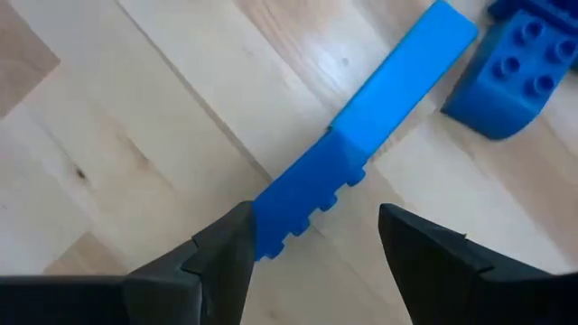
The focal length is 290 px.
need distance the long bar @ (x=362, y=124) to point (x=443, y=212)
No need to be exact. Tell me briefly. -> Somewhere around 7 centimeters.
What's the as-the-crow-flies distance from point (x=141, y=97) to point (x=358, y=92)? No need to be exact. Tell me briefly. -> Straight line: 11 centimeters.
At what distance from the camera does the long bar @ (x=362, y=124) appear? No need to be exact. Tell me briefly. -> Maybe 13 centimeters.
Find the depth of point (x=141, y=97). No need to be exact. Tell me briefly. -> 15 centimeters or so.
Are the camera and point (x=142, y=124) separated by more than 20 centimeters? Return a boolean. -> False
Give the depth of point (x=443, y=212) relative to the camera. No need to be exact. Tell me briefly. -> Estimated at 15 centimeters.
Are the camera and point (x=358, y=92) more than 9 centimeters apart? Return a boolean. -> True
